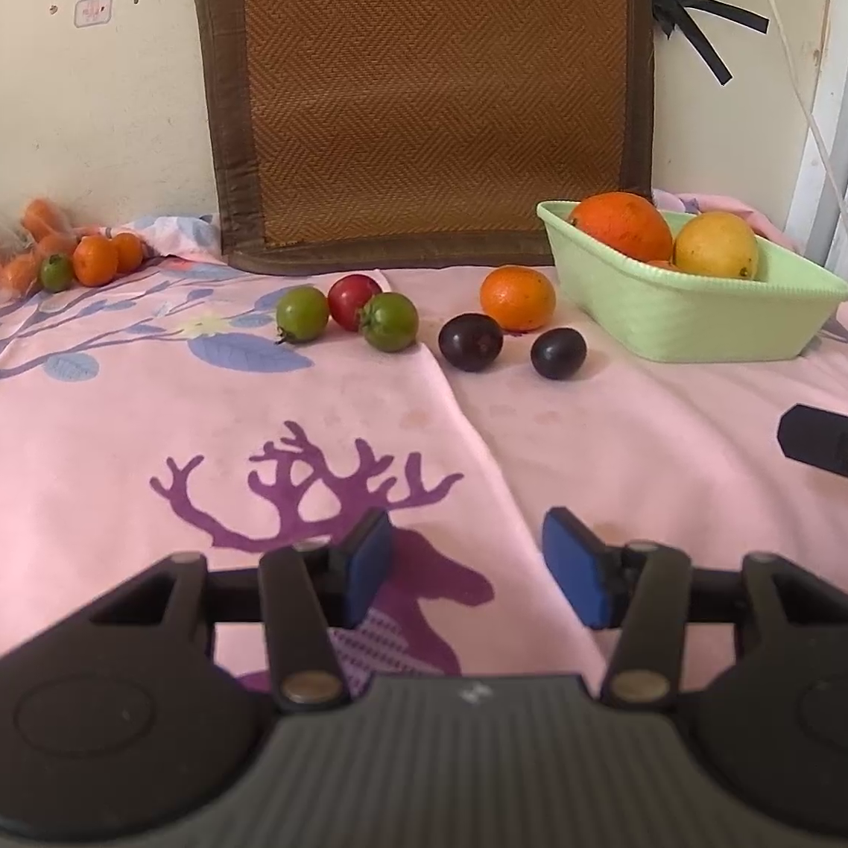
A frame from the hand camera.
Q1. Suppose the picture is shown in a mirror. Does the green basket at pixel [671, 318] then appear on the right?
A1. no

Q2. For a grab at the centre of this view, which way should the robot correct to get the pink cloth at pixel [71, 439], left or right?
A2. left

Q3. The green basket at pixel [671, 318] sits toward which compass direction, west or east, if this photo was taken with the camera level and looking south?
A3. west

